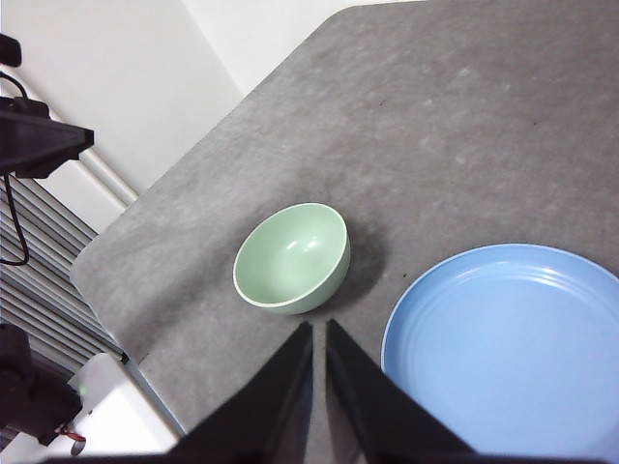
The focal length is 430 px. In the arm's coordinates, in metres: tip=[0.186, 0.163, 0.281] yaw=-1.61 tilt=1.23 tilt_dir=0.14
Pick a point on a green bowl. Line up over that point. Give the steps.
Green bowl: at (292, 256)
Where the gripper would land: below the picture
Error right in the picture ≈ -0.153 m
Error up in the picture ≈ 0.295 m
Picture right, in the arm's axes = (cos(yaw), sin(yaw)) = (cos(-1.61), sin(-1.61)) = (-0.039, -0.999)
Picture up, in the arm's axes = (-sin(yaw), cos(yaw)) = (0.999, -0.039)
Move = error right × picture right + error up × picture up = -0.153 × (-0.039, -0.999) + 0.295 × (0.999, -0.039) = (0.301, 0.141) m
Goal = tip + move = (0.186, 0.163) + (0.301, 0.141) = (0.487, 0.304) m
Distance to move = √(0.301² + 0.141²) = 0.332 m
Lined up already (within 0.02 m)? 0.332 ≥ 0.02, so no
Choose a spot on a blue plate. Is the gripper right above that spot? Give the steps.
Blue plate: at (513, 349)
Where the gripper would land: below the picture
Error right in the picture ≈ 0.049 m
Error up in the picture ≈ 0.125 m
Picture right, in the arm's axes = (cos(yaw), sin(yaw)) = (cos(-1.61), sin(-1.61)) = (-0.039, -0.999)
Picture up, in the arm's axes = (-sin(yaw), cos(yaw)) = (0.999, -0.039)
Move = error right × picture right + error up × picture up = 0.049 × (-0.039, -0.999) + 0.125 × (0.999, -0.039) = (0.123, -0.054) m
Goal = tip + move = (0.186, 0.163) + (0.123, -0.054) = (0.309, 0.109) m
Distance to move = √(0.123² + (-0.054)²) = 0.134 m
Lined up (within 0.02 m)? 0.134 ≥ 0.02, so no
